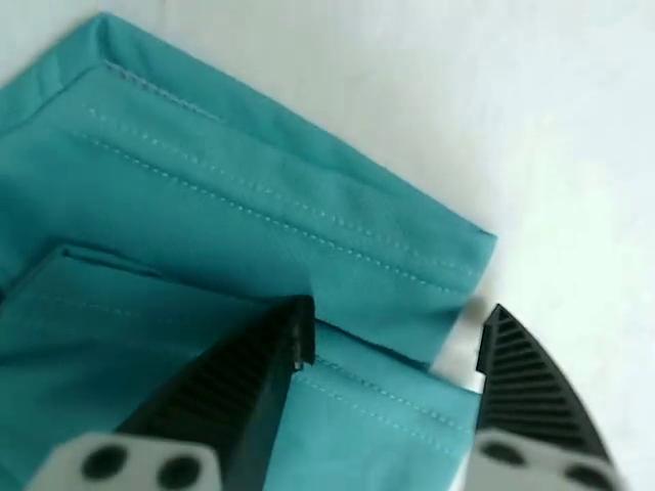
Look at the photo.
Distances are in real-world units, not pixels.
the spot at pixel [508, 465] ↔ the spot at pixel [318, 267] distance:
2.9 in.
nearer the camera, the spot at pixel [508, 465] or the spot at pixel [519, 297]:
The spot at pixel [508, 465].
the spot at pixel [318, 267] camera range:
5.3 in.
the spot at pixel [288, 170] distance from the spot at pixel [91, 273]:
2.3 in.
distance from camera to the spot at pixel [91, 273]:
4.9 in.
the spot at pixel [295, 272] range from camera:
5.3 in.
